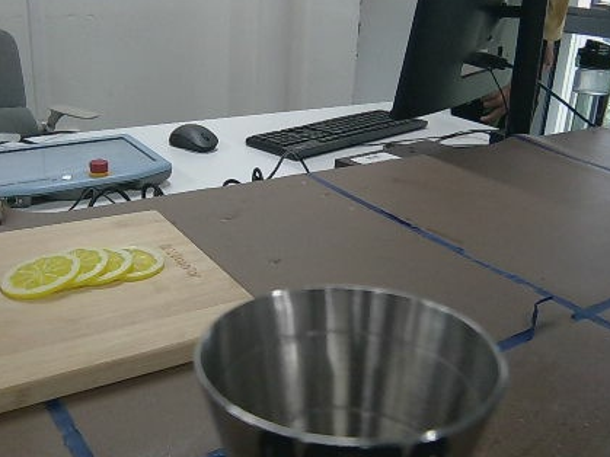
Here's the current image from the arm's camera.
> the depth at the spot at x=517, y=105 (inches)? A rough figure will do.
About 46 inches.
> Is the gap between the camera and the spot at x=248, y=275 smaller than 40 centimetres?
No.
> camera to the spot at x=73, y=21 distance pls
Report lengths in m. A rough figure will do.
About 2.45 metres.
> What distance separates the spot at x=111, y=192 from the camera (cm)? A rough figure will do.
About 102 centimetres.
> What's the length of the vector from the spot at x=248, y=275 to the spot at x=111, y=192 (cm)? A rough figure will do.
About 51 centimetres.
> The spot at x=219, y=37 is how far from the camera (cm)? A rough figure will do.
About 281 centimetres.
